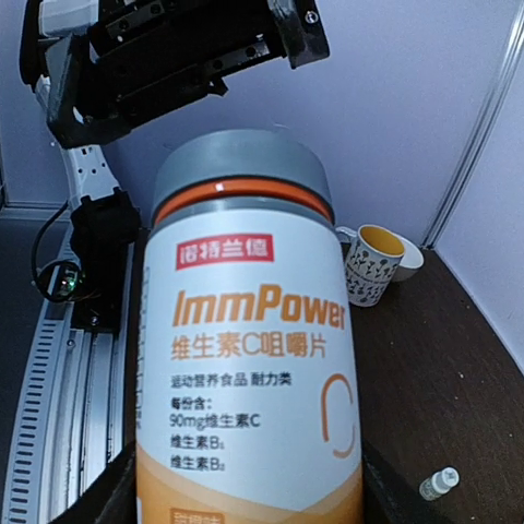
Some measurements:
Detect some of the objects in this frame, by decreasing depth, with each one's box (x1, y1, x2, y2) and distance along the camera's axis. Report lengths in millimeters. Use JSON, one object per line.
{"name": "white bowl", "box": [392, 235, 425, 282], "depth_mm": 668}
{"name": "white patterned mug", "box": [336, 225, 405, 307], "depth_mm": 553}
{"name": "small white bottle", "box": [419, 467, 460, 501], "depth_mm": 331}

